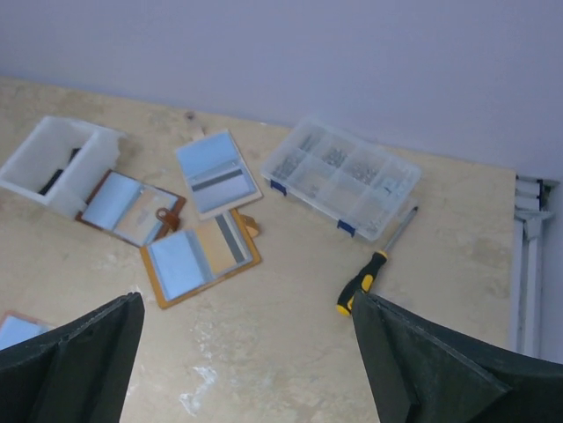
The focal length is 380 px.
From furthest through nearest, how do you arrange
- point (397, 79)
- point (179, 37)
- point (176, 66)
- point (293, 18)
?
point (176, 66), point (179, 37), point (397, 79), point (293, 18)

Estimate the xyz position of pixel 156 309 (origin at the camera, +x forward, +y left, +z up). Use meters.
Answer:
(0.528, 0.178, -0.139)

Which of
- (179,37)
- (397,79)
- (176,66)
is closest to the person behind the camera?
(397,79)

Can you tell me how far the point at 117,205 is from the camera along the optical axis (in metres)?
0.605

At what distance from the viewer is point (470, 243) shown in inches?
21.77

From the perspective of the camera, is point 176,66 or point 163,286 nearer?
point 163,286

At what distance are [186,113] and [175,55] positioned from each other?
0.120 m

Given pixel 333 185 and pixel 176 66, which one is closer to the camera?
pixel 333 185

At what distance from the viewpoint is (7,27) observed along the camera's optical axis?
0.663 metres

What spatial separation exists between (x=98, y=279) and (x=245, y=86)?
380 millimetres

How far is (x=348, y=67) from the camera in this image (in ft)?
1.737

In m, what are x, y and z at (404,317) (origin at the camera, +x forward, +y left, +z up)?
(0.110, -0.034, -0.030)

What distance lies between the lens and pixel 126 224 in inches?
23.13

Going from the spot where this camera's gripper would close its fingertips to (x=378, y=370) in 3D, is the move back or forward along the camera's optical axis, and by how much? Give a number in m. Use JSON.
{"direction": "back", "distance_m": 0.024}

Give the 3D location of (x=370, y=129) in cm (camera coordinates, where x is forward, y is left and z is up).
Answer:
(62.2, -14.1, 13.0)

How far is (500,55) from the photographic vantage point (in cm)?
45.5

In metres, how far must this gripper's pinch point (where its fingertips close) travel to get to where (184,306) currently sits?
0.414

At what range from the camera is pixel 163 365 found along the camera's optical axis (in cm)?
49.1

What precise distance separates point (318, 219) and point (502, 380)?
51.8 cm

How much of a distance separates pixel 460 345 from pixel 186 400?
1.519 ft

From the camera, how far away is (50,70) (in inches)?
28.88

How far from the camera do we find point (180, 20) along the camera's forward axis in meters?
0.541

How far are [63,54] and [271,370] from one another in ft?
2.174

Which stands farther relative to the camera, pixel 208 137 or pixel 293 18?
pixel 208 137

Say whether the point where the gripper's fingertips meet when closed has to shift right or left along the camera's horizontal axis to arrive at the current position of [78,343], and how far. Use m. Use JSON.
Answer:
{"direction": "left", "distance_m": 0.036}

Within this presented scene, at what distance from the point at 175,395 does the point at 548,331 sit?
48.3cm

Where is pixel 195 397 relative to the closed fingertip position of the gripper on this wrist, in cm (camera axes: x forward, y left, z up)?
(32.7, 9.6, -19.7)
